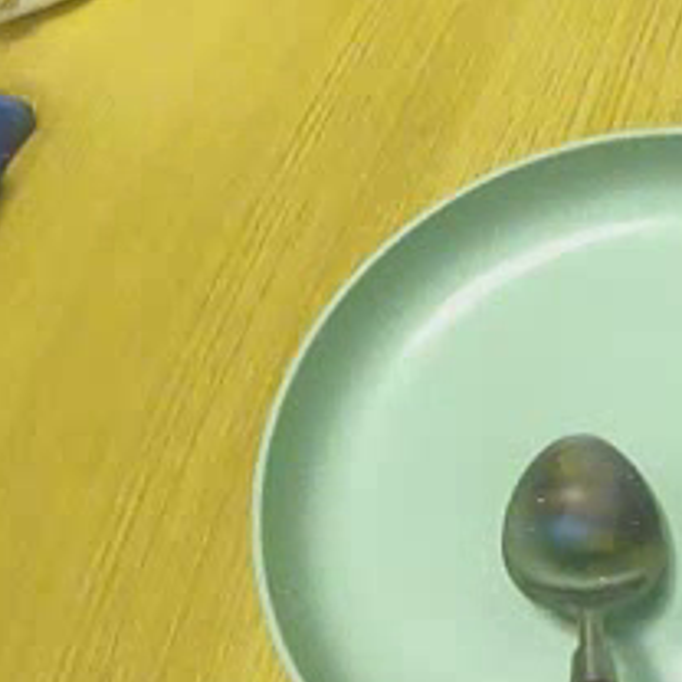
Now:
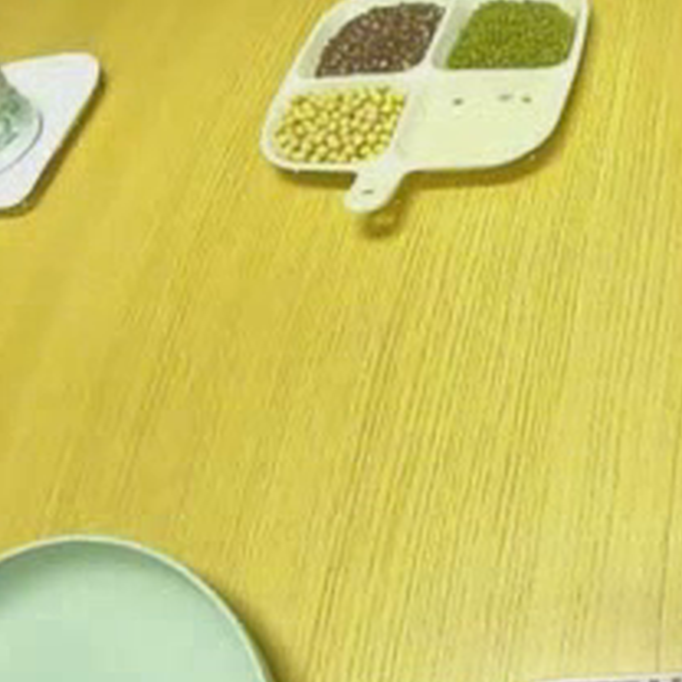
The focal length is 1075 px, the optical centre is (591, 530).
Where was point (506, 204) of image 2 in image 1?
out of view
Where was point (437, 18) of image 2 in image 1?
out of view
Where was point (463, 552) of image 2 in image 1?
out of view
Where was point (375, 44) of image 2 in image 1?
out of view
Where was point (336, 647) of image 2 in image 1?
out of view
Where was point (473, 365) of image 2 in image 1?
out of view
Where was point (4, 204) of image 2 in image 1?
out of view
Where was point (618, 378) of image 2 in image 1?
out of view
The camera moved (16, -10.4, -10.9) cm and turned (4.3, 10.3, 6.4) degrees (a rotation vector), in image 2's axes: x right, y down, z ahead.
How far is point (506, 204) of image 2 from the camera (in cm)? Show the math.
In image 1: out of view, so can't triangulate
Depth by eye ~ 46.8 cm
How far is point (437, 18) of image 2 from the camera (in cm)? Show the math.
In image 1: out of view, so can't triangulate
Depth by eye ~ 52.1 cm
